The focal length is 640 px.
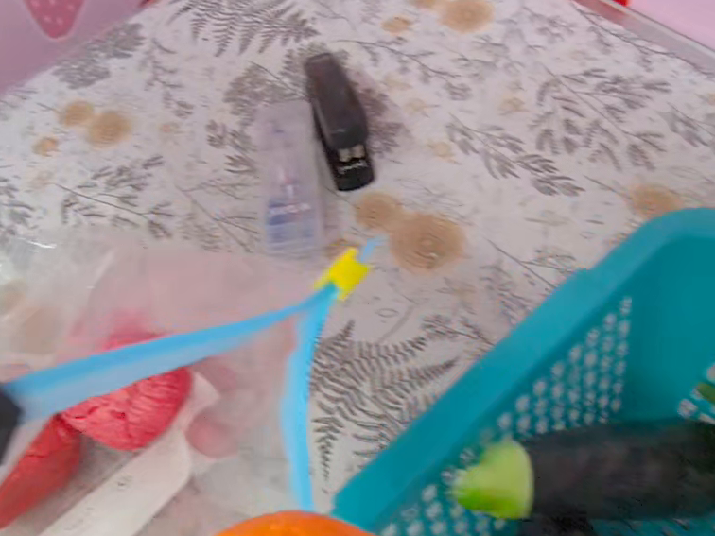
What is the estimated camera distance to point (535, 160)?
461 millimetres

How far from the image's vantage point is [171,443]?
328mm

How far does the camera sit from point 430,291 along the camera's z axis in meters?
0.404

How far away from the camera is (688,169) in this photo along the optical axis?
44.4cm

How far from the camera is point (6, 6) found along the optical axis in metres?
0.584

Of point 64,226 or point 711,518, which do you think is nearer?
point 711,518

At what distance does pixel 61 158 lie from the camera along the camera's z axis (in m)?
0.503

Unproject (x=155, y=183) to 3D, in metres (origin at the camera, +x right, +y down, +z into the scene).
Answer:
(-0.156, -0.058, 0.479)

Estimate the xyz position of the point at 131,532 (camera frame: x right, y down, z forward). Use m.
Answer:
(-0.122, 0.133, 0.318)

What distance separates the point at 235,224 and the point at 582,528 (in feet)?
0.933

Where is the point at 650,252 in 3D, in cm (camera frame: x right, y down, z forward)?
(11.9, -0.4, 28.2)

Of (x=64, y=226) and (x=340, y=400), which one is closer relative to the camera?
(x=340, y=400)

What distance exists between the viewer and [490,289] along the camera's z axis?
403 mm

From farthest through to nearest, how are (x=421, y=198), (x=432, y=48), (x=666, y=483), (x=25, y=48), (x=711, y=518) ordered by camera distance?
(x=25, y=48) > (x=432, y=48) > (x=421, y=198) > (x=711, y=518) > (x=666, y=483)

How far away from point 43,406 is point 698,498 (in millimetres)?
271

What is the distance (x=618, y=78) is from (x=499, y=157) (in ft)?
0.358

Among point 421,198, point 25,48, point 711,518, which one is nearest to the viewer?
point 711,518

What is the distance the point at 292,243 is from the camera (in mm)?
419

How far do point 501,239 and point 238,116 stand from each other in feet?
0.745

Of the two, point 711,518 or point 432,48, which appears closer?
point 711,518

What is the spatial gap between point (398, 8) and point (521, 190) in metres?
0.213

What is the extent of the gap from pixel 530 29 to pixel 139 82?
321mm

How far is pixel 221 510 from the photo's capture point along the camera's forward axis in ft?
1.090
